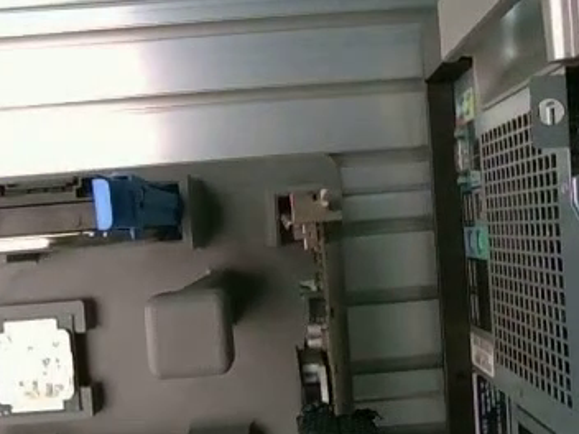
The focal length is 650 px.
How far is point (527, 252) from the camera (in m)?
0.265
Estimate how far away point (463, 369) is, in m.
0.357
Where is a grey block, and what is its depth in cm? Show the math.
Position in the image: (188, 319)
Edges: (186, 286), (192, 377)
Span in pixels = √((192 - 186)² + (377 - 286)²) = 91 px
Real span ≈ 3.1 cm
Depth = focal length · real span / span in pixels = 650 · 3.1 / 91 = 22.1 cm
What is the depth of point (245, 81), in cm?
36.6
